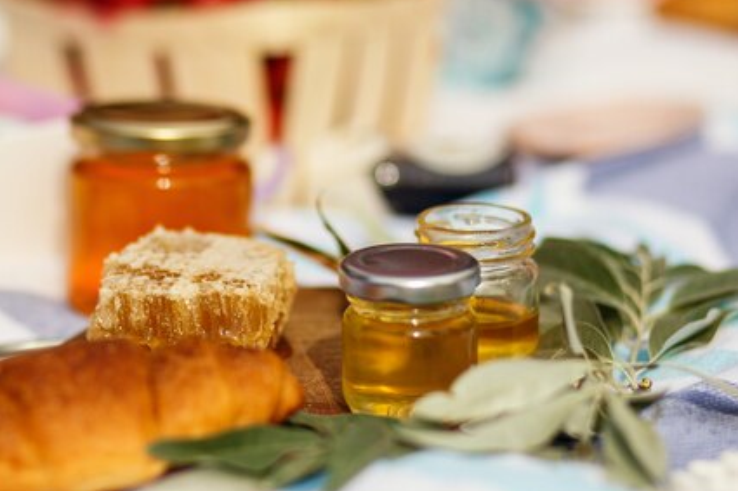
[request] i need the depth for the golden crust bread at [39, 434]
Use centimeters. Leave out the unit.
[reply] 59.2
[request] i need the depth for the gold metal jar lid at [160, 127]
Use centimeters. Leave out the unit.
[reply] 75.5
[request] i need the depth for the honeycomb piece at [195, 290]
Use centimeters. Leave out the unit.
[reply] 66.2
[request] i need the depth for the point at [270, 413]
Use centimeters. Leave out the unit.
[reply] 62.2
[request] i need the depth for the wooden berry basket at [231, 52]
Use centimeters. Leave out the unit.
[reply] 97.4
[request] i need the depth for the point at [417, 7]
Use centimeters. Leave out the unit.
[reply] 106.7
